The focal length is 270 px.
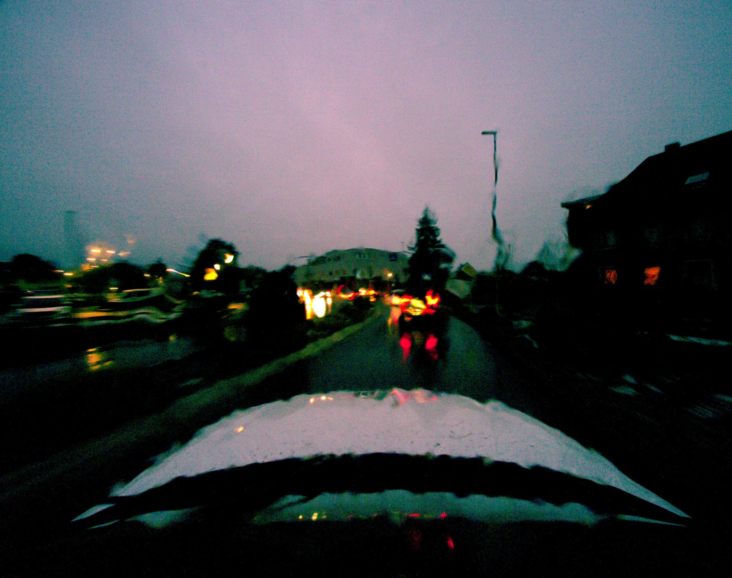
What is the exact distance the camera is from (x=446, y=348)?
275 inches

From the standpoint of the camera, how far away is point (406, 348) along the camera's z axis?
12.4 meters

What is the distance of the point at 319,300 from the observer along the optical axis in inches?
1917

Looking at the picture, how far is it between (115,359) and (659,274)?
27.6 m

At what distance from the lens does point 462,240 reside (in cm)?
1614

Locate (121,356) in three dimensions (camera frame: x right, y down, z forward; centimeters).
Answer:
(-345, 95, 378)

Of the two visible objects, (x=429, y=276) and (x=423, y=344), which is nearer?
(x=423, y=344)

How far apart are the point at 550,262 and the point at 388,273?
54.8 m

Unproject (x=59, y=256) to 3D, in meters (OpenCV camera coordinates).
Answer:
(-3.01, -0.30, 2.64)

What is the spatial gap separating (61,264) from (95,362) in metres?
1.67

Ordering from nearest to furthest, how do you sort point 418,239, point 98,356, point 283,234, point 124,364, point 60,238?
point 60,238 < point 98,356 < point 124,364 < point 283,234 < point 418,239

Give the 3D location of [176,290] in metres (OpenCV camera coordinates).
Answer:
(-16.54, 0.24, 23.22)

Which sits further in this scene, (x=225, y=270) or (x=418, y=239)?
(x=225, y=270)

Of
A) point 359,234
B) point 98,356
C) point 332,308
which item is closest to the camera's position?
point 98,356

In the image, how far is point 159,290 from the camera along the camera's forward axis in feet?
109

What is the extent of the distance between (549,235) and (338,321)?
10417 millimetres

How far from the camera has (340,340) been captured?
27.7ft

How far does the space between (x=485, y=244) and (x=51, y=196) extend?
55.0 ft

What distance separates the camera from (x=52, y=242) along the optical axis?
2514mm

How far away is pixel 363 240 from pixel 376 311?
1397 cm

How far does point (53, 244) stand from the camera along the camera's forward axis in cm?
252

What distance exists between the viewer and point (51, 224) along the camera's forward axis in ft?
8.40

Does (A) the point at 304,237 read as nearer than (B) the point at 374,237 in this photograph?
No
